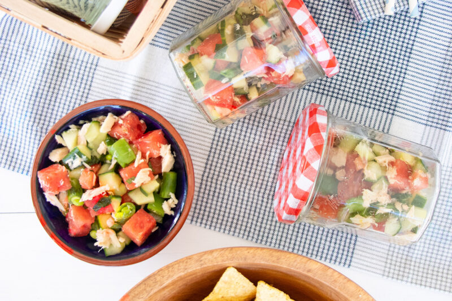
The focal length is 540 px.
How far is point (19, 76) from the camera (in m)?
0.41
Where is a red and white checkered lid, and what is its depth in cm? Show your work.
Location: (300, 163)
Edge pixels: (283, 222), (318, 104)
Size in pixels = √((318 - 283)² + (222 - 104)²) = 123 px
True size ≈ 8.2 cm
Distance from the camera = focal length × true size / size in pixels = 540 × 8.2 / 123 = 36.0 cm
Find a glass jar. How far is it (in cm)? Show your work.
Location: (373, 184)
Edge pixels: (318, 168), (435, 203)
Size in pixels = √((435 - 318)² + (203 - 168)²) = 122 px
True size ≈ 8.0 cm
Distance from the camera = focal length × true size / size in pixels = 540 × 8.0 / 122 = 35.4 cm
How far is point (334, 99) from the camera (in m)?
0.41
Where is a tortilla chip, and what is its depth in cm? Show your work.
Location: (232, 287)
Edge pixels: (204, 298), (253, 284)
Size in pixels = √((253 - 204)² + (298 - 284)²) = 51 px
True size ≈ 3.5 cm
Distance from the camera = focal length × true size / size in pixels = 540 × 3.5 / 51 = 37.1 cm
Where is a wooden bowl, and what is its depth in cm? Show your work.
Location: (255, 269)
Edge pixels: (121, 298), (363, 289)
Size in pixels = √((363 - 121)² + (298 - 289)²) = 242 px
True size ≈ 16.2 cm
Distance from the camera = focal length × true size / size in pixels = 540 × 16.2 / 242 = 36.1 cm
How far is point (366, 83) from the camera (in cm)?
41.0
